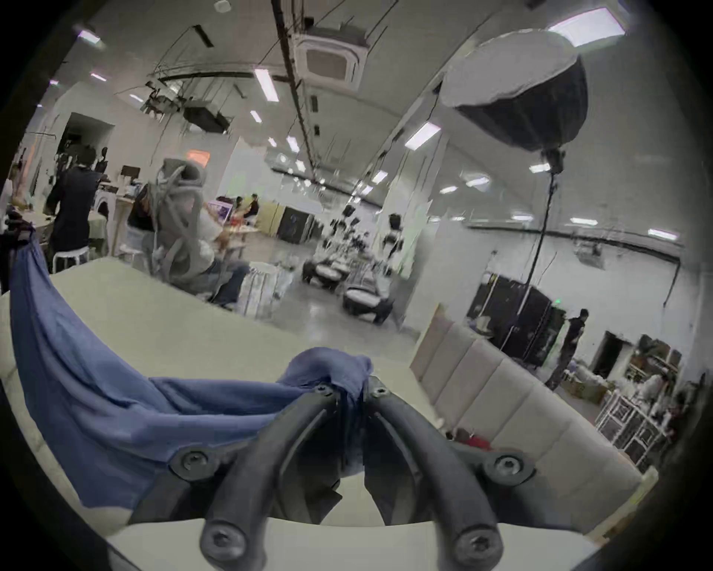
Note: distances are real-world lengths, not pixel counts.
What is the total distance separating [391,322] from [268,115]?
708.5 cm

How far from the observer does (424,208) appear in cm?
344.0

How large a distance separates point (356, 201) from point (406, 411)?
7.56m

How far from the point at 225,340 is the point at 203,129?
750.2 cm

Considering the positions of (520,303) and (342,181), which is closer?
(520,303)

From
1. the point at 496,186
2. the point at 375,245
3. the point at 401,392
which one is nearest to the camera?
the point at 401,392

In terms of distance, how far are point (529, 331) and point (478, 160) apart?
5.33 metres

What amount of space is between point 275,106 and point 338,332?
6.67m

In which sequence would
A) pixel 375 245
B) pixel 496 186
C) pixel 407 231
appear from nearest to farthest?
pixel 375 245 < pixel 407 231 < pixel 496 186

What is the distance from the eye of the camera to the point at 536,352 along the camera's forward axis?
3.14 meters

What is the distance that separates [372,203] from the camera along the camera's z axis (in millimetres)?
7096

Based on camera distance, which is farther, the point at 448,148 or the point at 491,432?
the point at 448,148

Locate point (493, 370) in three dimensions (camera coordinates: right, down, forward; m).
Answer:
(0.449, 0.279, 0.566)

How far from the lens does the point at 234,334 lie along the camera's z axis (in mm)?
776

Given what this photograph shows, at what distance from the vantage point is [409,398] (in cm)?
78.6

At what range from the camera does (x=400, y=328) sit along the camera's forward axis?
3.11 m

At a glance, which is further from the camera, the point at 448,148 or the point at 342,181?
the point at 342,181

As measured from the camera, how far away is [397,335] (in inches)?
112.71

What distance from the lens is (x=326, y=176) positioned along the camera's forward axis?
23.328 ft

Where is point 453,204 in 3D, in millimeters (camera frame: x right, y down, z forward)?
(3249, -2729, 6285)

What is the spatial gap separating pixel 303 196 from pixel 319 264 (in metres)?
4.12

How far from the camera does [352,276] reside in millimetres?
4110

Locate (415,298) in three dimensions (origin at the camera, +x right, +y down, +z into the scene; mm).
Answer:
(866, 183, 3019)
